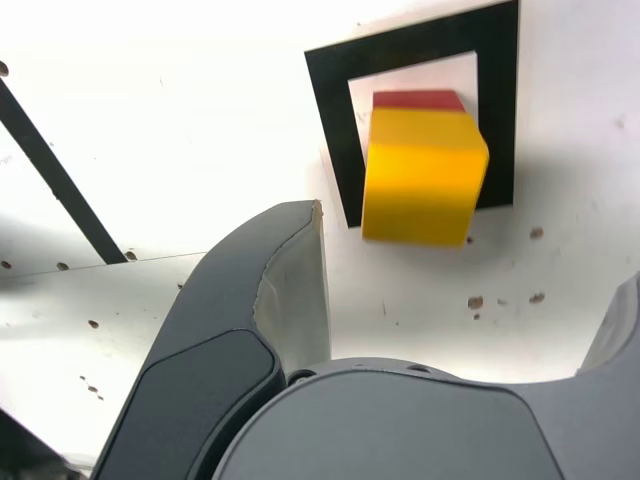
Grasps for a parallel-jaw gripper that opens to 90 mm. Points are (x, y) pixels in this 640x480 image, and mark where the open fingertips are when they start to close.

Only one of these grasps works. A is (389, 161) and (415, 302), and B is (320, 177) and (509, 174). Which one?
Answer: B

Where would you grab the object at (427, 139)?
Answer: [[339, 160], [489, 169]]

